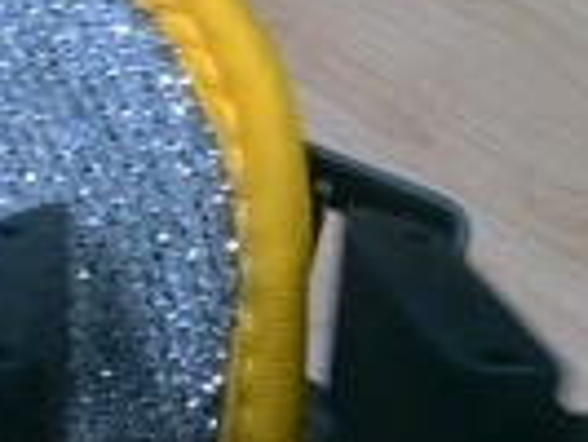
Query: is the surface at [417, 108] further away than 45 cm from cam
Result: Nope.
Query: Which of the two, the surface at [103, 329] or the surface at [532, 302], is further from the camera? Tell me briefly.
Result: the surface at [532, 302]
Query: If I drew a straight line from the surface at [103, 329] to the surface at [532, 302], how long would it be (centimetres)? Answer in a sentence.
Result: That's roughly 17.1 cm.
